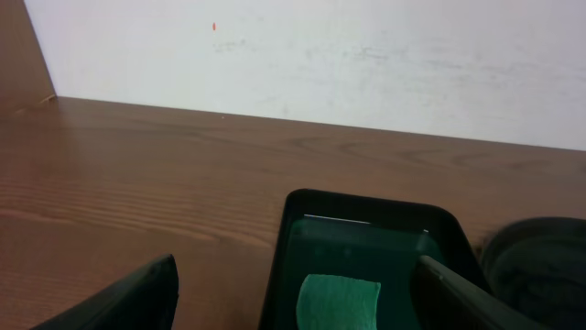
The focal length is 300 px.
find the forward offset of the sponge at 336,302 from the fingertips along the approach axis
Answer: around 9.3 cm
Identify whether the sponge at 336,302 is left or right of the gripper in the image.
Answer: right
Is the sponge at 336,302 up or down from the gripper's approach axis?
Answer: down
